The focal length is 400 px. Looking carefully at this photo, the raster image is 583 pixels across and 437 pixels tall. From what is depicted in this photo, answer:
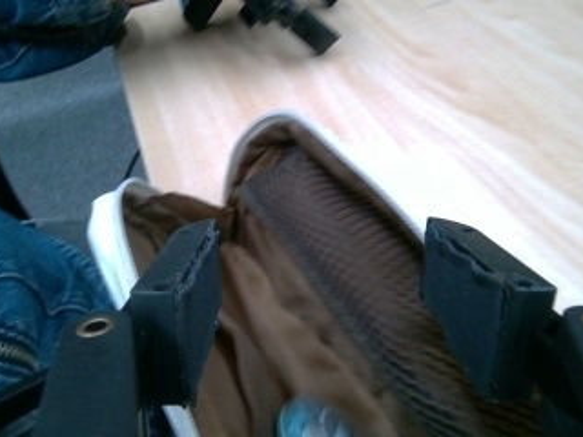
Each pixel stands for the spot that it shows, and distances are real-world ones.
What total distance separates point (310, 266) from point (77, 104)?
1443 millimetres

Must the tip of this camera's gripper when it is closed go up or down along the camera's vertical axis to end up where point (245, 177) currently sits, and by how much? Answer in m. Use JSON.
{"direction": "up", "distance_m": 0.027}

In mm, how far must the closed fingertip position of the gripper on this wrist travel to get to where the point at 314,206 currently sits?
54

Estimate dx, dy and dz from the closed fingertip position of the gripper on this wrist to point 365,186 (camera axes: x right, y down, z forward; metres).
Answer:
(0.019, -0.018, 0.033)

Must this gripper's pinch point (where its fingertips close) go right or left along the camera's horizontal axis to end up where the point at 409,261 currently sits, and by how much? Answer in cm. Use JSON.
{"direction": "right", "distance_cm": 3.6}

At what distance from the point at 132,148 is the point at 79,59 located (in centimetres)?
90.7

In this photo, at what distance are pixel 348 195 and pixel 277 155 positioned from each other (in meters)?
0.043

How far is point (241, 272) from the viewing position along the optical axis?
0.217 meters

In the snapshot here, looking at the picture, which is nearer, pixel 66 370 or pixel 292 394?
pixel 66 370

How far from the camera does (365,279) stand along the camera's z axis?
158 millimetres

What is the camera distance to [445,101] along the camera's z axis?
1.016 feet

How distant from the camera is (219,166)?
0.941 ft

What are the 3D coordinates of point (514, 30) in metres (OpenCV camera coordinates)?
(0.200, -0.169, 0.354)

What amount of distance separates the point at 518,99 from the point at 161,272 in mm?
320

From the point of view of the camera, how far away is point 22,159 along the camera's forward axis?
1.210 meters

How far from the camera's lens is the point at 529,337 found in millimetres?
73

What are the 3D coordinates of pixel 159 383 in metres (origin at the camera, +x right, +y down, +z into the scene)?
(-0.024, 0.030, 0.073)

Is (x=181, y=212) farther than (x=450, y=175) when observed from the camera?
No

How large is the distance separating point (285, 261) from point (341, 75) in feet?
0.683

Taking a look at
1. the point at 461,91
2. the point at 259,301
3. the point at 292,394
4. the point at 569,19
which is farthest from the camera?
the point at 569,19

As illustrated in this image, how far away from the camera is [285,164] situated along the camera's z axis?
174 millimetres

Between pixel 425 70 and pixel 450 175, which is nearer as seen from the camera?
pixel 450 175

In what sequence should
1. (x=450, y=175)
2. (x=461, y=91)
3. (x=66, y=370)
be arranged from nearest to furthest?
(x=66, y=370) < (x=450, y=175) < (x=461, y=91)

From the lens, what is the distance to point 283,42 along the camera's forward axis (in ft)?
1.203

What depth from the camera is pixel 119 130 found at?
1.253 m

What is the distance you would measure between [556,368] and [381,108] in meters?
0.269

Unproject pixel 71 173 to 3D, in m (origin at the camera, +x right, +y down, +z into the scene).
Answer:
(-0.652, -0.133, 1.163)
